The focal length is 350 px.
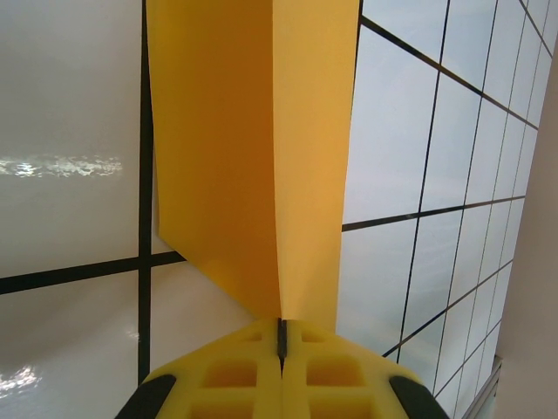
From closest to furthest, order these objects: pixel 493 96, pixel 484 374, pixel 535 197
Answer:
pixel 493 96 < pixel 484 374 < pixel 535 197

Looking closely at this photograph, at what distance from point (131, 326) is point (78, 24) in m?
0.08

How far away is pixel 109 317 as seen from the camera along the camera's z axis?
0.10 metres

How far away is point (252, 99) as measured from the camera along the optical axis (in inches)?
3.66

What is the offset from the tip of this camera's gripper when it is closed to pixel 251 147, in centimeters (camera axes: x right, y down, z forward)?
(-0.8, -5.1, 0.0)

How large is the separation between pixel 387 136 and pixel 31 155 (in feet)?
0.55

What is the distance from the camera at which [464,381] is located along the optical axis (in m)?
0.44

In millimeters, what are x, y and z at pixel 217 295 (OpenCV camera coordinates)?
(-22, 31, 126)

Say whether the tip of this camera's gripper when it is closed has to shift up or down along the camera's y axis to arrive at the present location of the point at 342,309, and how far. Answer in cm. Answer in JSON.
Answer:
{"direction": "down", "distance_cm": 2.0}

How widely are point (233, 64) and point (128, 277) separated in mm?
67

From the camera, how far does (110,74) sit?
0.09m

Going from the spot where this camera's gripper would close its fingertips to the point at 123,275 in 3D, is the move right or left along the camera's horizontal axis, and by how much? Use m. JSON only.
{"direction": "left", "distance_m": 0.046}

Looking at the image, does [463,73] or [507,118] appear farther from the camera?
[507,118]

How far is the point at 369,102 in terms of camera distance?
0.578 ft

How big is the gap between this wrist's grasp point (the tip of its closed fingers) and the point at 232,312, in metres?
0.04

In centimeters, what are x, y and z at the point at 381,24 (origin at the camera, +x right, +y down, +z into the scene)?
(5.2, -9.4, 17.2)

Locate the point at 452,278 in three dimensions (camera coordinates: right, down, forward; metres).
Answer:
(0.168, 0.064, 0.328)

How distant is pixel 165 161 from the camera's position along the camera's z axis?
99 millimetres

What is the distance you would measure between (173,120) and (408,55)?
0.16 metres

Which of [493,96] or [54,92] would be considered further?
[493,96]

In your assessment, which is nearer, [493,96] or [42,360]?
[42,360]

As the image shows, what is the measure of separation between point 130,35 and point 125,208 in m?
0.05

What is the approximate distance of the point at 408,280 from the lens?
0.25 meters

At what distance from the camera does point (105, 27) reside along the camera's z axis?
0.282 feet

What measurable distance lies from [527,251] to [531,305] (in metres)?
0.10

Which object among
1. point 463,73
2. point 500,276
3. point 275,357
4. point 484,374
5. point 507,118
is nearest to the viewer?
point 275,357

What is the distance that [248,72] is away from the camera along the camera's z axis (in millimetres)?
91
